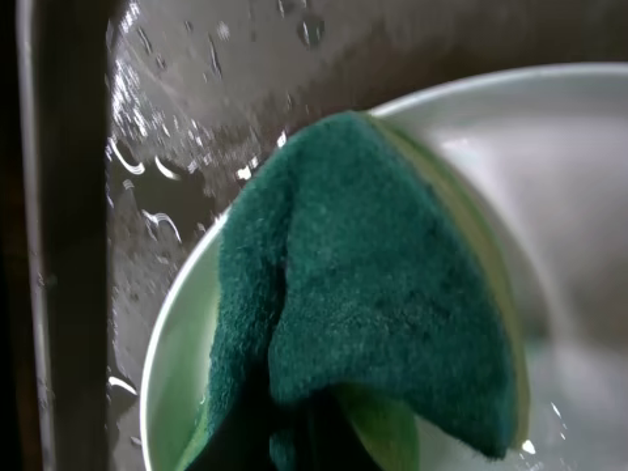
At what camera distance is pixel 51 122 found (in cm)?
10.8

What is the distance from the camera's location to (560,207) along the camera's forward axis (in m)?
0.100

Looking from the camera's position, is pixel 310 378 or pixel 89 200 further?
pixel 89 200

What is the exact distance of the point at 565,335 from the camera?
0.359ft

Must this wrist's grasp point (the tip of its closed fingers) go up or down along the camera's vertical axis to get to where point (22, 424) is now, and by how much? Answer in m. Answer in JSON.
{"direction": "down", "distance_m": 0.030}

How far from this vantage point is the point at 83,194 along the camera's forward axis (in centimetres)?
11.4

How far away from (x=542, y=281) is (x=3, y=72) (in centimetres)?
14.6

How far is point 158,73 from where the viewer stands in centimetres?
10.4

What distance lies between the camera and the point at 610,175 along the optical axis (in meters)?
0.096

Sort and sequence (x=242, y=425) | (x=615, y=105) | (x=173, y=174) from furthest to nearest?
(x=173, y=174)
(x=615, y=105)
(x=242, y=425)

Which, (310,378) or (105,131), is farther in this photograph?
(105,131)

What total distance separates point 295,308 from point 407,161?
0.129 ft

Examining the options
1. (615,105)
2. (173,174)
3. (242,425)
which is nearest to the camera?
(242,425)

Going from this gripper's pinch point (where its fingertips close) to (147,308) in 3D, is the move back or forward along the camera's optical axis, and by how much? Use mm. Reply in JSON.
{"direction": "forward", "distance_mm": 28}

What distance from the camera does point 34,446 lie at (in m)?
0.139

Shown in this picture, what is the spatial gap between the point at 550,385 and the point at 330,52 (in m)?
0.101

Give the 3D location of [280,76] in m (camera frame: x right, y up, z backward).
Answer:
(-0.008, 0.038, -0.102)

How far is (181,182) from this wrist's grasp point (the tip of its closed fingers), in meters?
0.058

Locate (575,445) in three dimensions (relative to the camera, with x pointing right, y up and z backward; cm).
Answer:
(7.0, -5.7, -11.7)

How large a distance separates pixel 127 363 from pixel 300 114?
3.59 inches

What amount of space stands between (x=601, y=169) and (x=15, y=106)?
14.3 cm

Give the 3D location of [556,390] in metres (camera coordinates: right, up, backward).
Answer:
(0.063, -0.040, -0.113)

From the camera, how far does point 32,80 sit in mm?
103

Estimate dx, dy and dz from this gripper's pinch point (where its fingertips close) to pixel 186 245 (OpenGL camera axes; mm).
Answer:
(-29, 31, -21)

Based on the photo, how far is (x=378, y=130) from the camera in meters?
0.093

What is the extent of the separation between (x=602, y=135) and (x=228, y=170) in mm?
85
